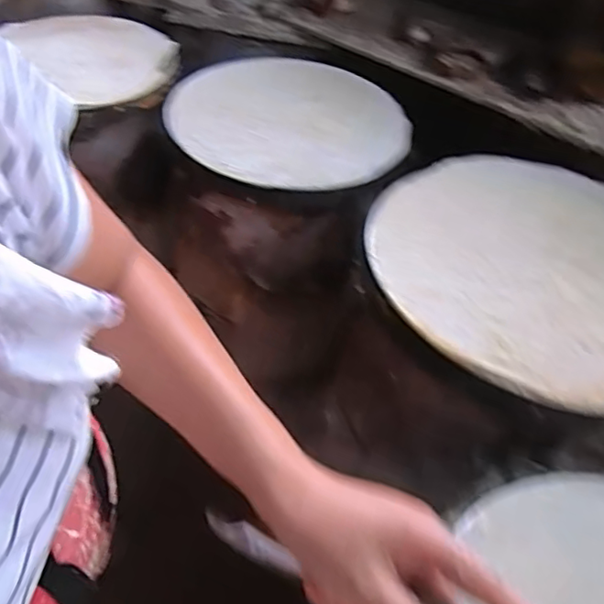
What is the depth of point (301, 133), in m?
0.880
